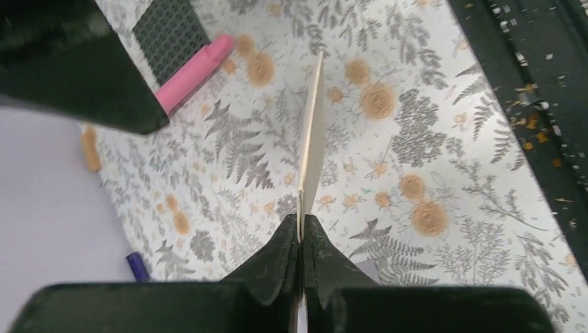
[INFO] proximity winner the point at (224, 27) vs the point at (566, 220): the point at (566, 220)
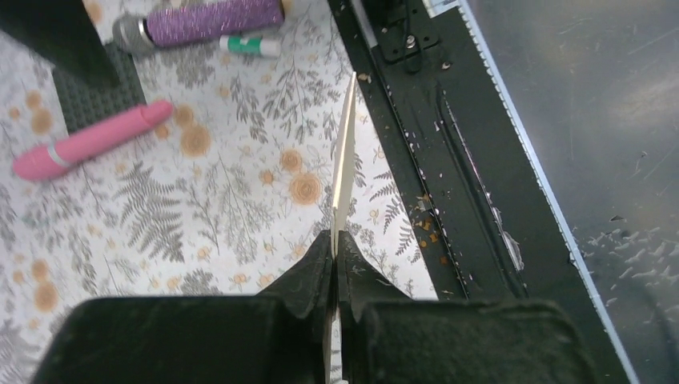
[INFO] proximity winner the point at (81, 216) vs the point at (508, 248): the point at (508, 248)
